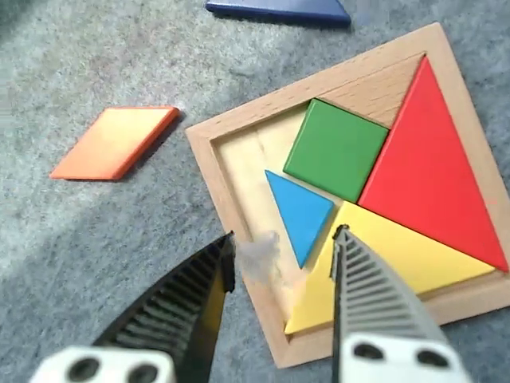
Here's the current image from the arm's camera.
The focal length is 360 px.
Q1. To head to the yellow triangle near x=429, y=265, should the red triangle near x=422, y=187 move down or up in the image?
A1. down

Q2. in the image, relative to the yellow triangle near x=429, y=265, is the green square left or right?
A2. left

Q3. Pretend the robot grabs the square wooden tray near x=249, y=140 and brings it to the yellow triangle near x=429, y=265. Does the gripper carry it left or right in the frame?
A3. right

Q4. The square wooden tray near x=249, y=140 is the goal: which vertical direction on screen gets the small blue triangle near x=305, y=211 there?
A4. up

